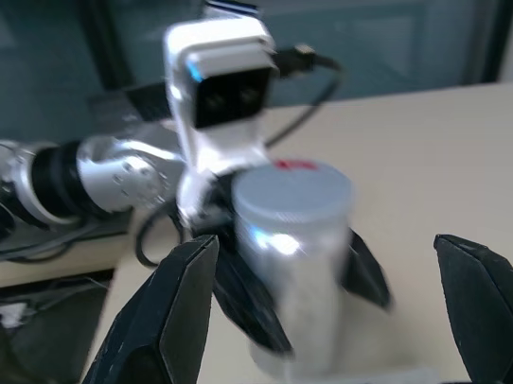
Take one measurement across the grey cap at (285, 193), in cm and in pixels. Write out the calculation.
Actual span: about 5.6 cm
Edges: (233, 198), (352, 187)
Span in pixels = sqrt((352 - 233)^2 + (198 - 187)^2) = 120 px
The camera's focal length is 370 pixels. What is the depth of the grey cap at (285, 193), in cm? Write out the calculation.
Distance = focal length * actual span / span in pixels = 370 * 5.6 / 120 = 17.3 cm
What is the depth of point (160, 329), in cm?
7.7
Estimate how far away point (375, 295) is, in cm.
20.2
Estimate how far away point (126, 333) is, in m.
0.076
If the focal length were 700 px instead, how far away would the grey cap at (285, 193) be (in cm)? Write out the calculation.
Distance = focal length * actual span / span in pixels = 700 * 5.6 / 120 = 32.7 cm
